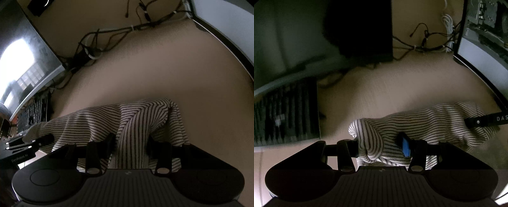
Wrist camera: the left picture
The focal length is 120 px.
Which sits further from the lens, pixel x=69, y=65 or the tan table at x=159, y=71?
pixel x=69, y=65
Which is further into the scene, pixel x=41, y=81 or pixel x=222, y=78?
pixel x=41, y=81
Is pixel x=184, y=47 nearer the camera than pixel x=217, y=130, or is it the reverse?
pixel x=217, y=130
